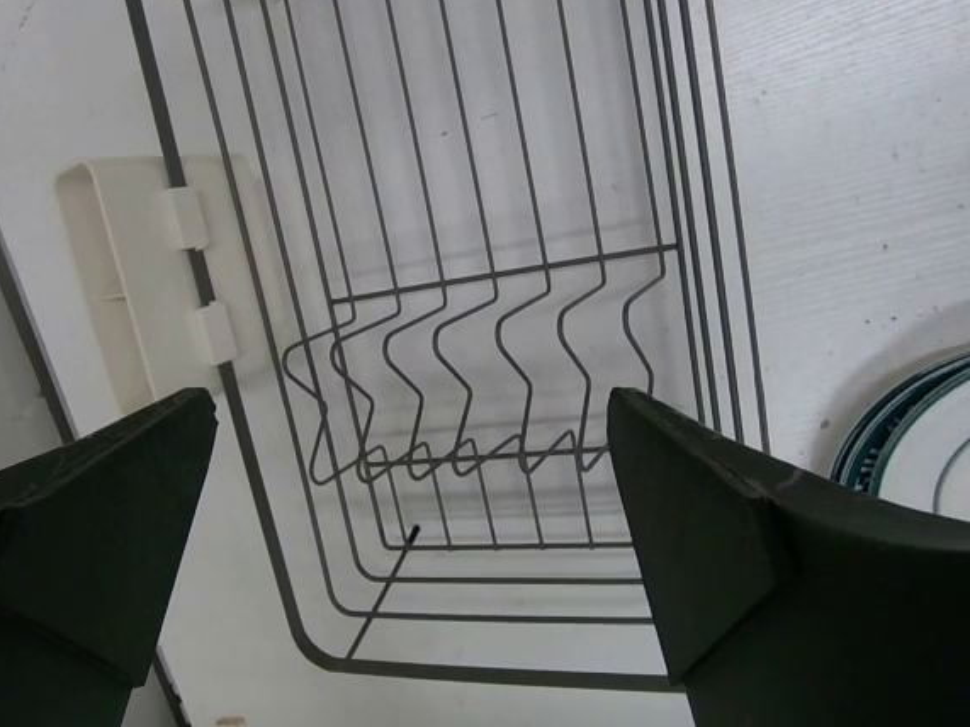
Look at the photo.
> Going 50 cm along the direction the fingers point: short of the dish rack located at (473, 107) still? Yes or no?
No.
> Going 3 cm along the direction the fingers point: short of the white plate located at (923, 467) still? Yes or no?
Yes.
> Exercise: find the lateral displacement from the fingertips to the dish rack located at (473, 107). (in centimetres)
Right by 3.1 cm.
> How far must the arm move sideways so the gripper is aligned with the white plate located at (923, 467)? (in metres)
Right by 0.261 m.
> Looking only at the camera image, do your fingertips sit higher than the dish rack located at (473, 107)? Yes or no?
No.
